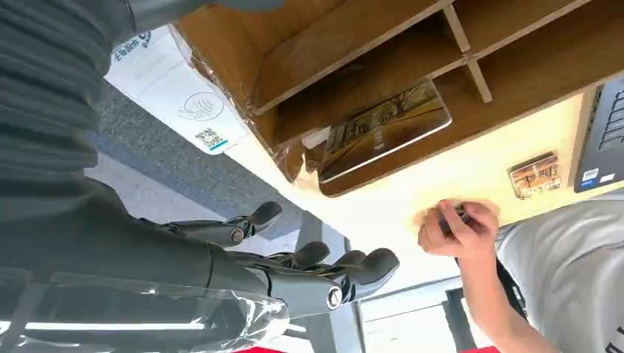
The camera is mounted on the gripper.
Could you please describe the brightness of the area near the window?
Very bright, somewhat overexposed
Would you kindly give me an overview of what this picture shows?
A dark robotic hand reaches in from the left, near a brown wooden unit with compartments. On the right, a person in a light top holds a small dark object next to part of a laptop. A white package with printing on it lies at the upper left.
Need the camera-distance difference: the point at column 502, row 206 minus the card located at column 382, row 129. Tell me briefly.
By about 0.363 metres.
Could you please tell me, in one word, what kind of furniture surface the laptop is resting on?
Table
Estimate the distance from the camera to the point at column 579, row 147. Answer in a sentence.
Its depth is about 0.393 metres.
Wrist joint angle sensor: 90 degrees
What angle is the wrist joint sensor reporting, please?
The wrist joint sensor is reporting 90 degrees.
